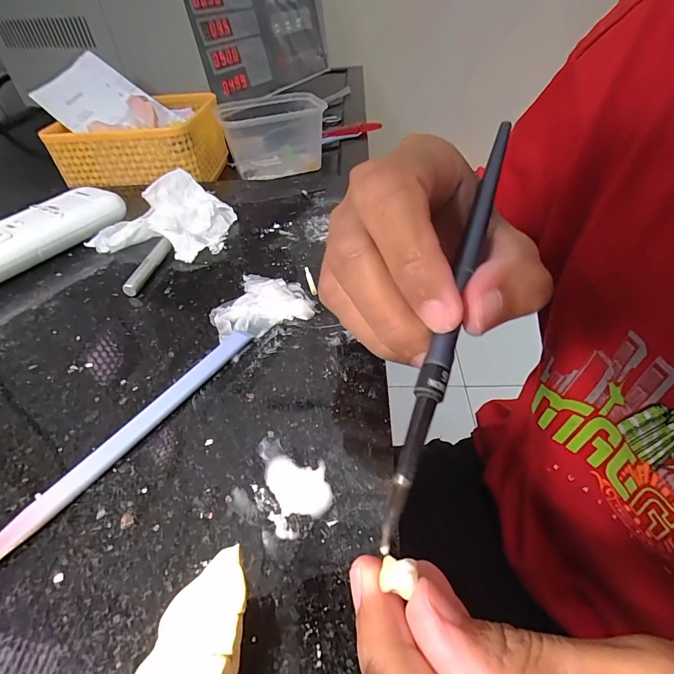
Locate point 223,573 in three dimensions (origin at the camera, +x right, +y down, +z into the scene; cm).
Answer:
(-2.7, 5.7, 9.2)

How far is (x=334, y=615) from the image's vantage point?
0.10 meters

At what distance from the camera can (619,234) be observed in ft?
0.71

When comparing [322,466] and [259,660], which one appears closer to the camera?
[259,660]

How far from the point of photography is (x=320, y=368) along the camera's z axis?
0.564 feet

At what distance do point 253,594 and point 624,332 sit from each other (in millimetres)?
237

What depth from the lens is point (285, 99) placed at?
415 millimetres

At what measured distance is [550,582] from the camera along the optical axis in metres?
0.32

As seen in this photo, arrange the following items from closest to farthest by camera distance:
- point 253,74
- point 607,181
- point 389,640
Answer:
point 389,640, point 607,181, point 253,74

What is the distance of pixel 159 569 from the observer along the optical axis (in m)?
0.12

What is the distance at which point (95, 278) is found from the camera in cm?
23.6

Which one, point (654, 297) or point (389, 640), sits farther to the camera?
point (654, 297)

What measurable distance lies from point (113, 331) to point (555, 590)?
37.6 cm

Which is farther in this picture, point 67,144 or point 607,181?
point 67,144

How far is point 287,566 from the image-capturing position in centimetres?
11.5

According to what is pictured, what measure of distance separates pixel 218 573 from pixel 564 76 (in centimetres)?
32.2

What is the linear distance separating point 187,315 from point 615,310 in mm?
245

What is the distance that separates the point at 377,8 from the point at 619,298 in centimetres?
81.9

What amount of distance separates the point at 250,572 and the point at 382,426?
65mm

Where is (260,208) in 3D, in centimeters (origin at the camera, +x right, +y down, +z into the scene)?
(-6.0, -10.1, 30.0)

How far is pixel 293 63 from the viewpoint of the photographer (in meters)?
0.59

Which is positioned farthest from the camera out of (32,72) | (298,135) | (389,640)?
(32,72)

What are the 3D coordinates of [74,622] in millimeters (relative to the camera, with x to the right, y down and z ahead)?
(-73, 80, 107)
